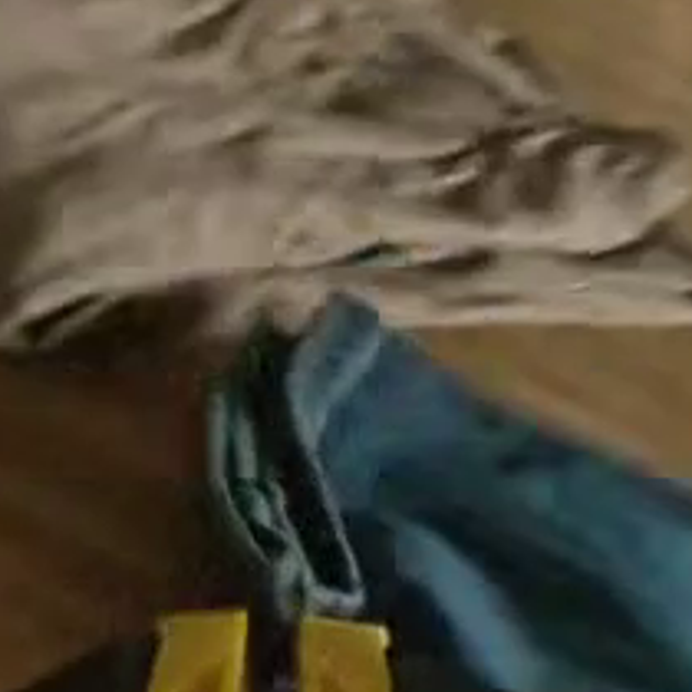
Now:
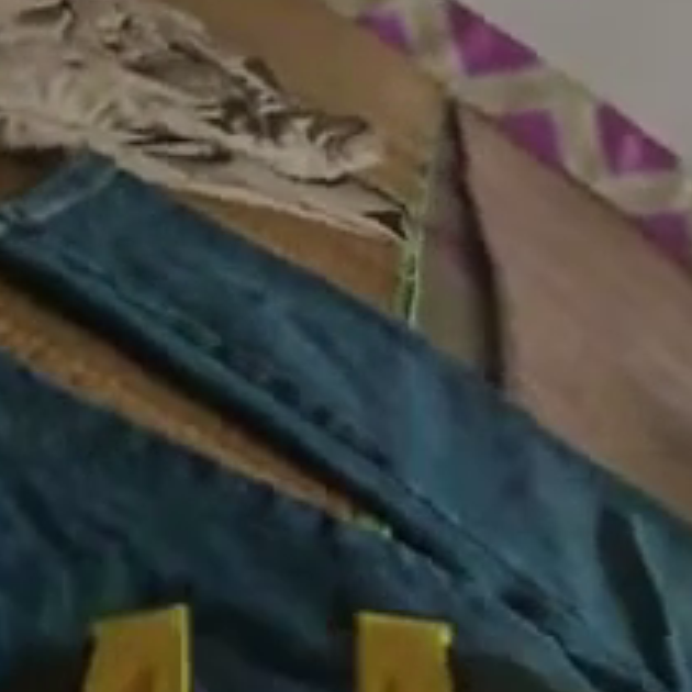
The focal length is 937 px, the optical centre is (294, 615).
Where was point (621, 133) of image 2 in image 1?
out of view
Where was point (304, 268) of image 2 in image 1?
[605, 432]
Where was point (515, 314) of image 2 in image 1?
out of view
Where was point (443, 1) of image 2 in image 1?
out of view
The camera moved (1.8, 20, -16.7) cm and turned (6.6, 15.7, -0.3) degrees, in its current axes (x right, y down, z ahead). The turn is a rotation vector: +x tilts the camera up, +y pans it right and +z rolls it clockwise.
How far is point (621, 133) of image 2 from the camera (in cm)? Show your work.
In image 1: out of view, so can't triangulate
Estimated depth ≈ 187.3 cm
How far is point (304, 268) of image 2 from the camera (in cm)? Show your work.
In image 1: (605, 432)
Lens distortion: too large to triangulate
Estimated depth ≈ 61.0 cm
